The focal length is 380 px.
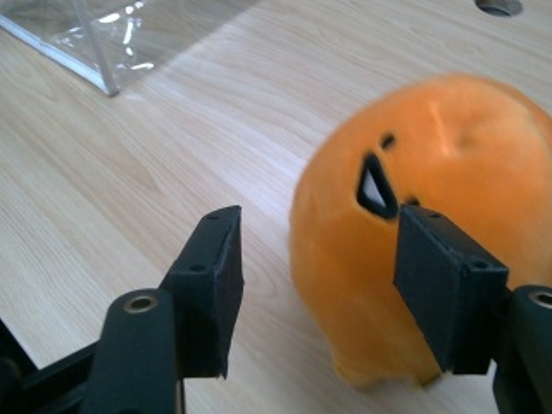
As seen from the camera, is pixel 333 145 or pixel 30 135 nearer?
pixel 333 145

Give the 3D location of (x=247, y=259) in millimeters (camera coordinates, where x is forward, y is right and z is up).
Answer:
(243, -18, -34)

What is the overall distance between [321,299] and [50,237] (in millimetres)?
198

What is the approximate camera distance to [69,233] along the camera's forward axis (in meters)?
0.258

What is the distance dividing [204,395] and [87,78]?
29.1 centimetres

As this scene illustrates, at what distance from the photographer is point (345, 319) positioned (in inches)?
6.13

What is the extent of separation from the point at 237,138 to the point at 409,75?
16.9 cm

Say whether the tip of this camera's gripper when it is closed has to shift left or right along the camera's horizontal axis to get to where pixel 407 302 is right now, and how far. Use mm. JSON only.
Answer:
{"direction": "right", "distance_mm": 21}

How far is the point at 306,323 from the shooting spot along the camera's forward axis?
22.0cm

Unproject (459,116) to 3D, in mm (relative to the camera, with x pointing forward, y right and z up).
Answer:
(125, 63, 31)

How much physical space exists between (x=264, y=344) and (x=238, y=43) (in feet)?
0.934

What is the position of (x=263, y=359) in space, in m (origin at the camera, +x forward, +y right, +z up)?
(0.210, -0.007, -0.086)

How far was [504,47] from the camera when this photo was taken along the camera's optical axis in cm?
35.3

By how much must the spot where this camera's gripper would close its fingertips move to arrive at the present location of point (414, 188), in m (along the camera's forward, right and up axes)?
(0.001, 0.030, 0.012)

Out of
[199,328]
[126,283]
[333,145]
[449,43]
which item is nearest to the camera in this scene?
[199,328]

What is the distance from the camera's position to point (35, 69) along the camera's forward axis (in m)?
0.355

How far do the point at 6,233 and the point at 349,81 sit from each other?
291 millimetres

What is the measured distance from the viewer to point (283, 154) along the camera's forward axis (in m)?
0.289

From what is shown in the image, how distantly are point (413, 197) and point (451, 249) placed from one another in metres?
0.038

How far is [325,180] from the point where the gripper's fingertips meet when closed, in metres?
0.048

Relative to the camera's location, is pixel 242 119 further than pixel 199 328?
Yes

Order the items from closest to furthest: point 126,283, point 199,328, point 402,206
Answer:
point 199,328 < point 402,206 < point 126,283

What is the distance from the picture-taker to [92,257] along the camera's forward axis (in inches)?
9.73

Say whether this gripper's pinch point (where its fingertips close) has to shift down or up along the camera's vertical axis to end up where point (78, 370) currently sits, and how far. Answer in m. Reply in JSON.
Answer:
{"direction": "down", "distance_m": 0.021}

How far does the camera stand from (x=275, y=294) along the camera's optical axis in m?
0.230

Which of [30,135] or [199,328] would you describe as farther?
[30,135]

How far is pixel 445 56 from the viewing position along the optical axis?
1.143 feet
